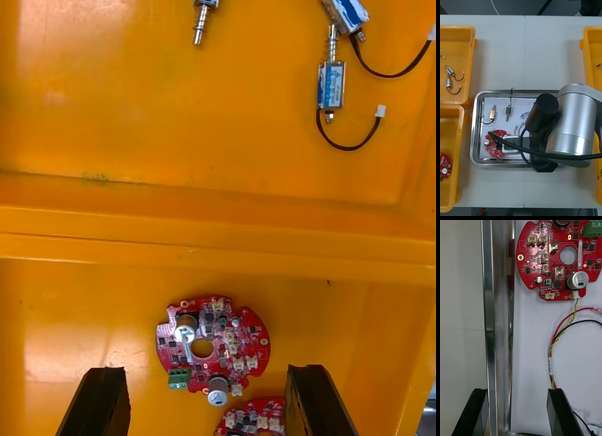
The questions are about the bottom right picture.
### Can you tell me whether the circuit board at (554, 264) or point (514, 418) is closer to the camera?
The circuit board at (554, 264), by the look of it.

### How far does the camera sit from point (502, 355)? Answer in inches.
It's roughly 6.4 inches from the lens.

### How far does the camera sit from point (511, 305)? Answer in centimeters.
I'd say 16.2 centimeters.

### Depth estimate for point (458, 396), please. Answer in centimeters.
Estimated at 20.7 centimeters.

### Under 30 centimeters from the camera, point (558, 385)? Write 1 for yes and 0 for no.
1

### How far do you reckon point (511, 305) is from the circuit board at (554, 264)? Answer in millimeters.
Somewhere around 65 millimeters.

